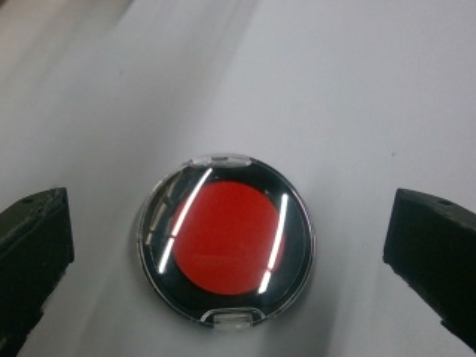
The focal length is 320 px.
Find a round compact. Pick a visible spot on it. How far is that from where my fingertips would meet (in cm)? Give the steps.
Where the fingertips would meet: pixel (226, 200), depth ≈ 11.4 cm
Round compact: pixel (226, 226), depth ≈ 11.7 cm
Forward = object depth - fingertip depth = 11.7 - 11.4 = 0.3 cm
Right of the fingertips ≈ 0.0 cm
Down from the fingertips ≈ 1.0 cm
Total distance = √(forward² + right² + down²) = √(0.3² + 0.0² + 1.0²) = 1.0 cm
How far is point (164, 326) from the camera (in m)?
0.113
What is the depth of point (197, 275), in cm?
11.0
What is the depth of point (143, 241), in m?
0.116
